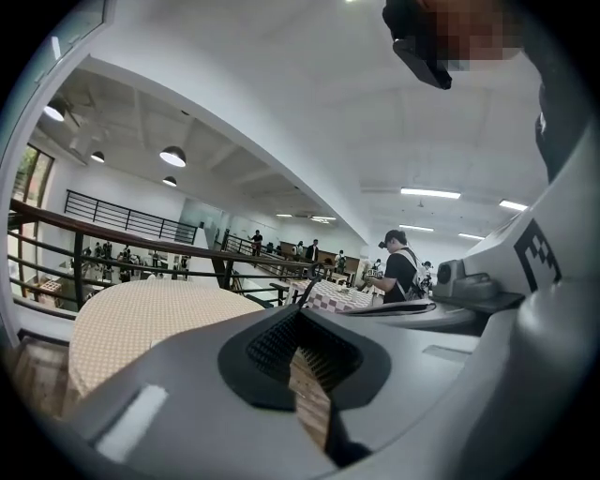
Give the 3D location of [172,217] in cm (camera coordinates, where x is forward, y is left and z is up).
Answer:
(577.0, 643.8, 96.7)

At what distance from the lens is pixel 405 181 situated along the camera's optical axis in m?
3.64

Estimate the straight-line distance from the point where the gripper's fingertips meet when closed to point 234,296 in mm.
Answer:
1097

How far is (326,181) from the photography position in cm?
288.0

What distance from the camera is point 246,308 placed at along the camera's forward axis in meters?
0.86

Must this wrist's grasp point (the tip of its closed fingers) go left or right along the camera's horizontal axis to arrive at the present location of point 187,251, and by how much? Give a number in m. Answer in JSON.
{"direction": "left", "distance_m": 1.027}

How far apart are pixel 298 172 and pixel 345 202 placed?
2.18m

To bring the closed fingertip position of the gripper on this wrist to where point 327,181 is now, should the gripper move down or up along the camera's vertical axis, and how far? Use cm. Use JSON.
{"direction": "up", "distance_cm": 126.2}

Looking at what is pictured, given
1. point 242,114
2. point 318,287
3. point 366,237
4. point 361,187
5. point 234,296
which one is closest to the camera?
point 234,296

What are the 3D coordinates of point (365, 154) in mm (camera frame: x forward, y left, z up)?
(3242, -1749, 2199)

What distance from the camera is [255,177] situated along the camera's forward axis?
633.5cm

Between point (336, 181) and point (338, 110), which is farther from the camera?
point (336, 181)

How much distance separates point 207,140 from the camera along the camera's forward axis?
3994 millimetres

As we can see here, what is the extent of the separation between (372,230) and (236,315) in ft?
24.11

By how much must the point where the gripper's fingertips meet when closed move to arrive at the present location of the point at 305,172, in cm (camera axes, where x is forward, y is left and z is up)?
(214.5, -9.2, 114.8)

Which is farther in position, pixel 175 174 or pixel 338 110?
pixel 175 174

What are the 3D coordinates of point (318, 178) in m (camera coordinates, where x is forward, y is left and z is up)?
(2.610, -0.369, 1.132)

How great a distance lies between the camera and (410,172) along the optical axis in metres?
3.25

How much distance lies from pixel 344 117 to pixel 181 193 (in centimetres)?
800.6

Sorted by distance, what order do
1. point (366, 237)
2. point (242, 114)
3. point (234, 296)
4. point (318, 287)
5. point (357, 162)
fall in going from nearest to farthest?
point (234, 296) → point (242, 114) → point (318, 287) → point (357, 162) → point (366, 237)

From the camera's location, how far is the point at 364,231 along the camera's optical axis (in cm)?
572.1

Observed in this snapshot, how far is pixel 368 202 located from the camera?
5.65 meters

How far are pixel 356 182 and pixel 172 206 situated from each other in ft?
27.93

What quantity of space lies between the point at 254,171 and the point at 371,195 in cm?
501.9

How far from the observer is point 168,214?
555.3 centimetres

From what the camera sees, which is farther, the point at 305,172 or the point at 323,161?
the point at 323,161

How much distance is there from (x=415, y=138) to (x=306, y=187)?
2776mm
